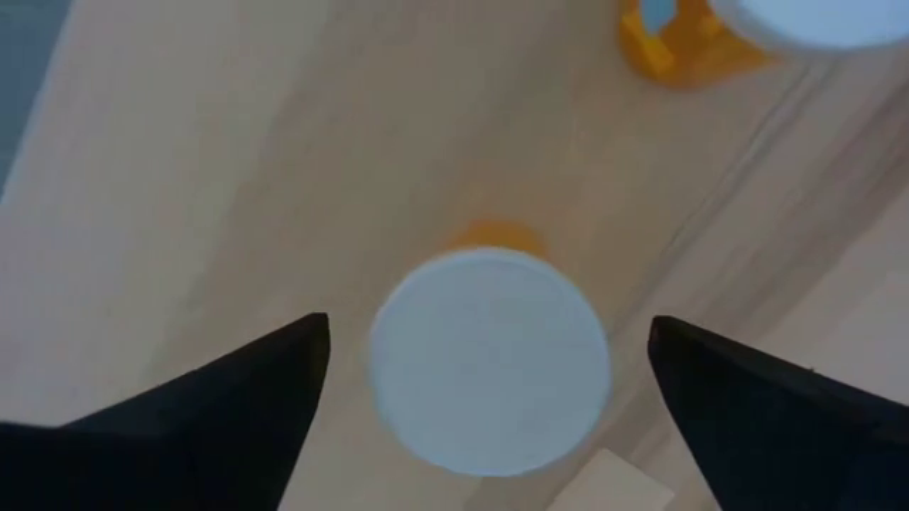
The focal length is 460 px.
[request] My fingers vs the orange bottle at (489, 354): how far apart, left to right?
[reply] 0.5 centimeters to the left
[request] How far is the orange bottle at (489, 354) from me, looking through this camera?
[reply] 8.0 centimeters
